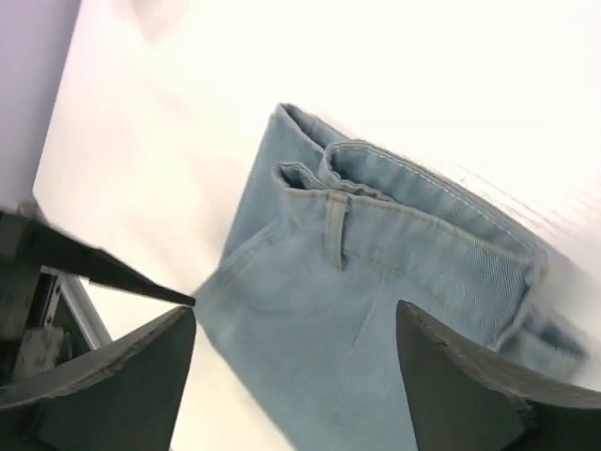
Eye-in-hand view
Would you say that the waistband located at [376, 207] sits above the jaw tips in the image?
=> yes
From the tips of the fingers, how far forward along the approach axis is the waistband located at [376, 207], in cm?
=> 10.5 cm
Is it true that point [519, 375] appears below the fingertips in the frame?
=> yes
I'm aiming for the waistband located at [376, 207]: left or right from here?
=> right
